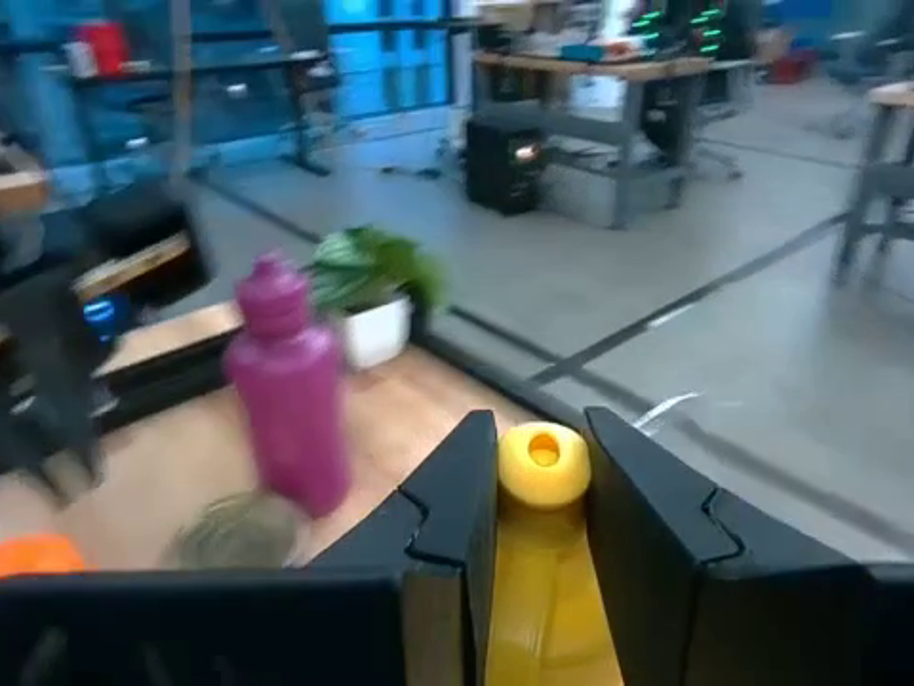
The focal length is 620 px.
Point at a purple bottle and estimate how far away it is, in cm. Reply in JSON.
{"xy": [280, 359], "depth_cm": 40.1}
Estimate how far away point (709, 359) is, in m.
2.255
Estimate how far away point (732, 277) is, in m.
2.881
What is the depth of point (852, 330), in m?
2.420
